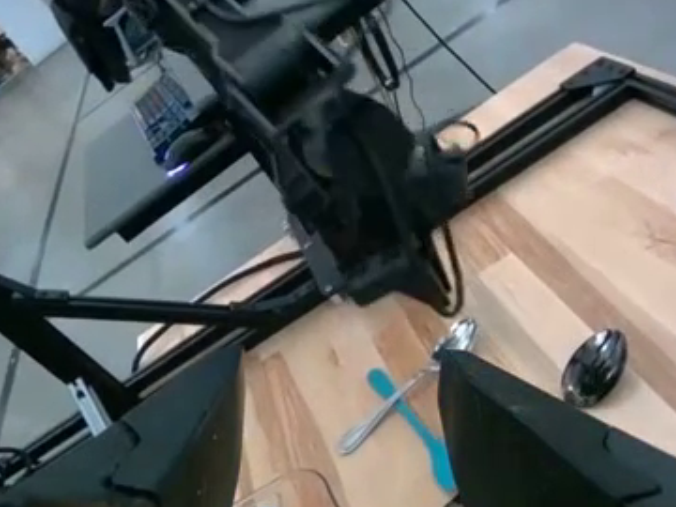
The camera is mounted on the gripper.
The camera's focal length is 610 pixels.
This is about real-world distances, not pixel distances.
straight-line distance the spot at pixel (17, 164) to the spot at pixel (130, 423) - 552 centimetres
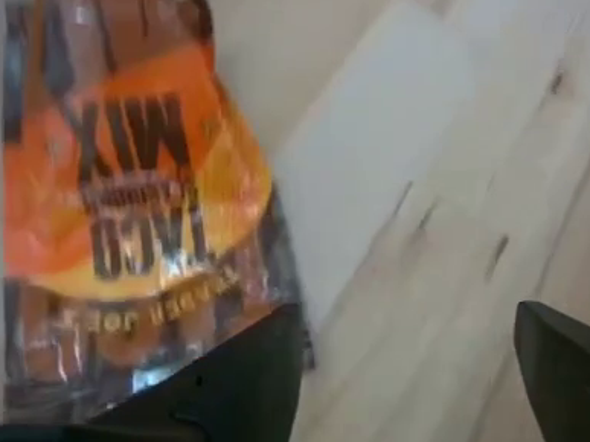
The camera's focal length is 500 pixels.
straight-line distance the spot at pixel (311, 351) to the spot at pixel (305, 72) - 10 centimetres
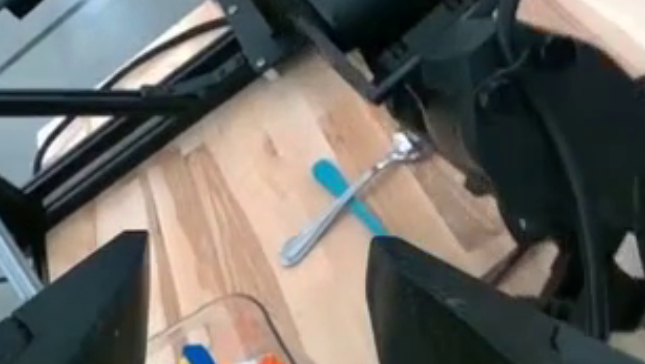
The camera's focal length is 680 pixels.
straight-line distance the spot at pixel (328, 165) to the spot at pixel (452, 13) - 28 centimetres
